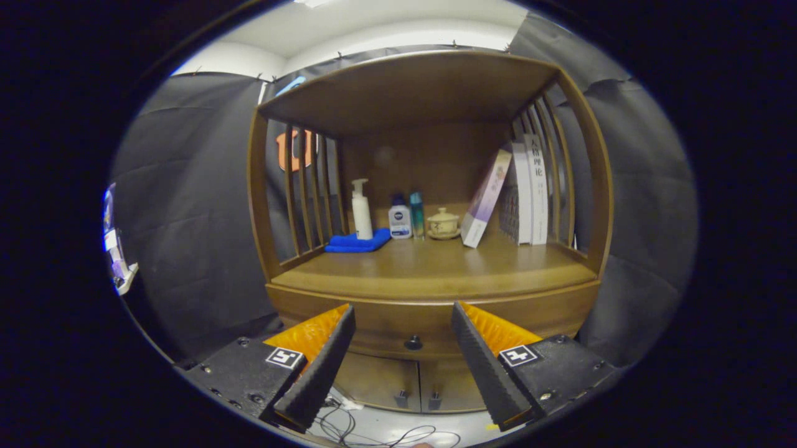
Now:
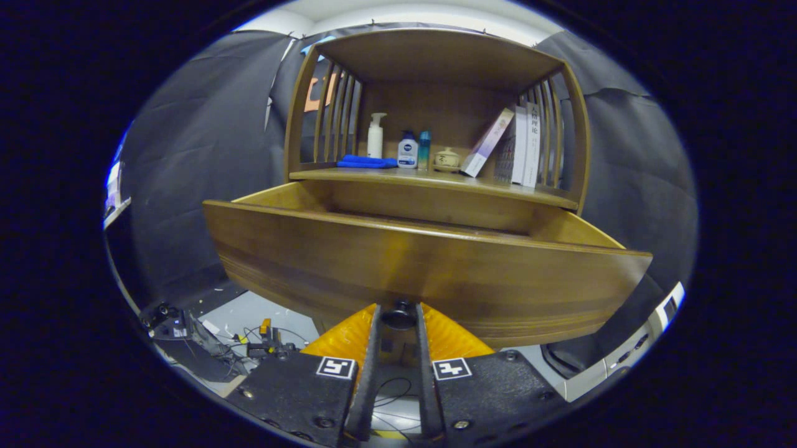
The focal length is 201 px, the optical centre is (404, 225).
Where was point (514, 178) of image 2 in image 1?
[522, 238]
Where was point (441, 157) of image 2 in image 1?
[436, 224]
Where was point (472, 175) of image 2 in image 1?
[473, 246]
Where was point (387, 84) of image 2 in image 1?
[362, 137]
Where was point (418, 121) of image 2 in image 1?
[405, 179]
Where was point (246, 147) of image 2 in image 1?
[241, 212]
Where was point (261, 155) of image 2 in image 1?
hidden
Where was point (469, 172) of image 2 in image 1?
[469, 243]
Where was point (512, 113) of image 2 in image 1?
[508, 155]
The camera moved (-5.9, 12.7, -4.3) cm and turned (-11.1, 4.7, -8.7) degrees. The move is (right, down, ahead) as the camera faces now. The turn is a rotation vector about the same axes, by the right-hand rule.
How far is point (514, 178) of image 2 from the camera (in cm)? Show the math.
In image 1: (522, 238)
Lens distortion: too large to triangulate
Depth ~ 42.9 cm
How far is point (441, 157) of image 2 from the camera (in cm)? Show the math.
In image 1: (436, 224)
Lens distortion: too large to triangulate
Depth ~ 52.7 cm
